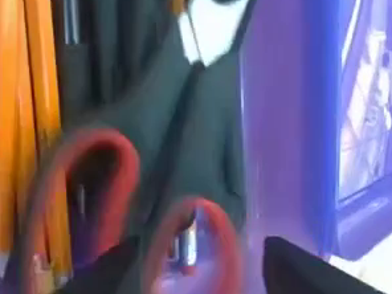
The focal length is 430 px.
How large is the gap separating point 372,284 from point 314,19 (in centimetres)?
18.8

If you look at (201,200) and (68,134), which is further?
(201,200)

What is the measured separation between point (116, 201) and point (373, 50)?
181 mm

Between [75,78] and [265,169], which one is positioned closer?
[75,78]

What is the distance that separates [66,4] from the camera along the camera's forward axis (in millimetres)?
125

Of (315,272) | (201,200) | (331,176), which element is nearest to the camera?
(315,272)

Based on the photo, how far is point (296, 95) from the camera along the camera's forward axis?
17.9 centimetres

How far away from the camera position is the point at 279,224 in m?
0.188

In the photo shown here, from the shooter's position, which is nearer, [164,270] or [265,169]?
[164,270]

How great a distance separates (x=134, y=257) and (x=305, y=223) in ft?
0.365

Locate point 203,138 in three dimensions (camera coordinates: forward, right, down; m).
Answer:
(0.152, 0.002, -0.003)

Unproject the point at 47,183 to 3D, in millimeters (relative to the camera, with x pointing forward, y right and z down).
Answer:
(120, -43, 10)

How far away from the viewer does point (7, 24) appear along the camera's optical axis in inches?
4.29

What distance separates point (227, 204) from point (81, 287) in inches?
3.78

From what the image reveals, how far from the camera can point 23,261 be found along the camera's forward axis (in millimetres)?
118

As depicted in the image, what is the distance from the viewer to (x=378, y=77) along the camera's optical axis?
0.254m

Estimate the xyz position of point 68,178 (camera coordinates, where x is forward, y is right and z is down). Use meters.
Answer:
(0.130, -0.039, 0.010)

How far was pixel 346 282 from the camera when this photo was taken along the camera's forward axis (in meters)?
0.080

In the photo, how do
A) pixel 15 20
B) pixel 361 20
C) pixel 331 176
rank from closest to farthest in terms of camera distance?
pixel 15 20, pixel 331 176, pixel 361 20

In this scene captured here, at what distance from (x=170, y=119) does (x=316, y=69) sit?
65mm

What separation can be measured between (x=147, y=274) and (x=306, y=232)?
76mm

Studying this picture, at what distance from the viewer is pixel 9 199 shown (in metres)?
0.115

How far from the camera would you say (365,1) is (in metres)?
0.239
